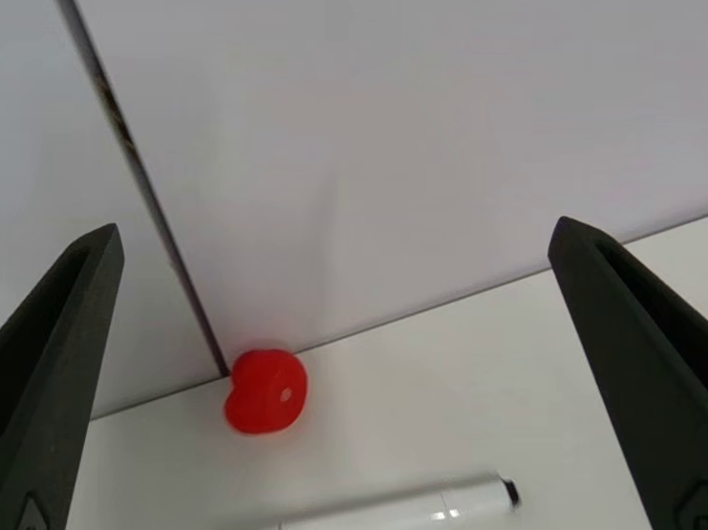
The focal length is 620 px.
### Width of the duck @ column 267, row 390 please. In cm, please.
4.3 cm

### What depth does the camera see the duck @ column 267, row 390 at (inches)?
13.6 in

